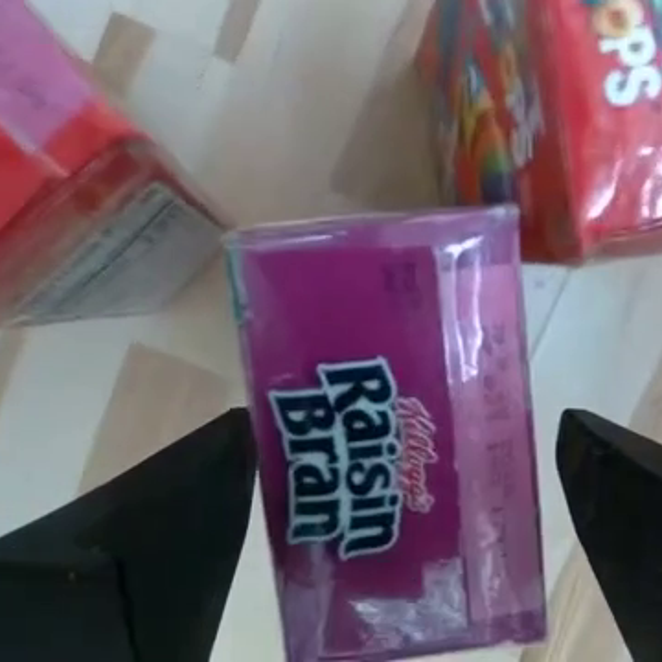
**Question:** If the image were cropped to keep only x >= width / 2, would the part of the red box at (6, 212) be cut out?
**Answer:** yes

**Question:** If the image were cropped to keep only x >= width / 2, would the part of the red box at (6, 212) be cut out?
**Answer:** yes

